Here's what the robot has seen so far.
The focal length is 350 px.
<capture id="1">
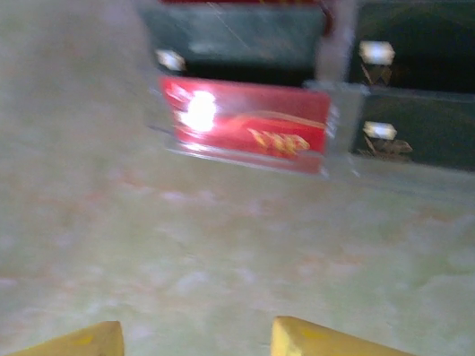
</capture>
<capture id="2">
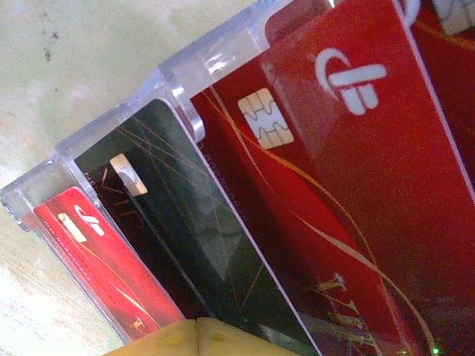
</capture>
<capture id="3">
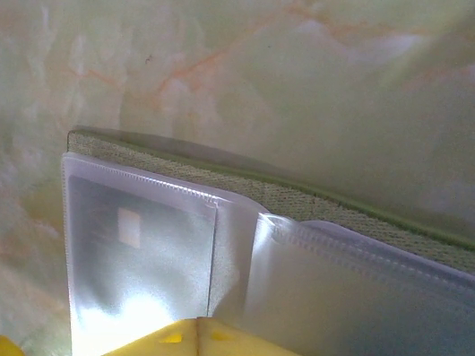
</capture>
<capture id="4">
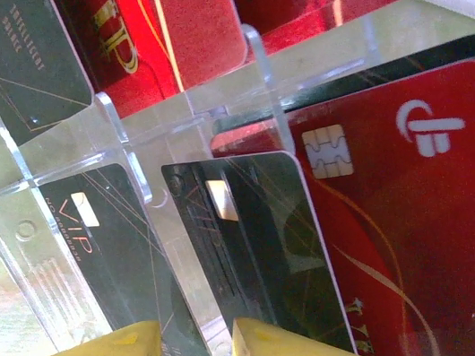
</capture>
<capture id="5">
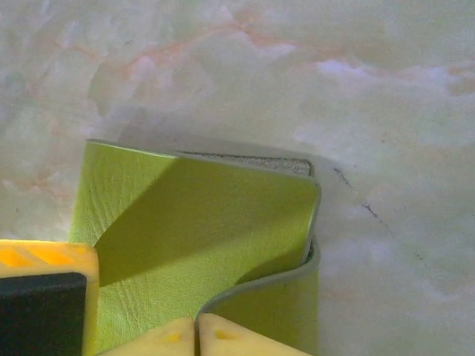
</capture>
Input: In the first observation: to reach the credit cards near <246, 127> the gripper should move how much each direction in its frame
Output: 2.8 centimeters right / 2.9 centimeters up / 11.6 centimeters forward
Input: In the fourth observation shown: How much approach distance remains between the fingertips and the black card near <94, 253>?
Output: 2.3 centimeters
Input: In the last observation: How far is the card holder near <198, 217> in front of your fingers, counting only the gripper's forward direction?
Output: 1.9 centimeters
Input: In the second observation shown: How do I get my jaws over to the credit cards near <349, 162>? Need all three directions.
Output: 2.6 centimeters right / 5.2 centimeters up / 1.0 centimeters back
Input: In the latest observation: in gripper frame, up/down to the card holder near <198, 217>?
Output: 2.6 centimeters up
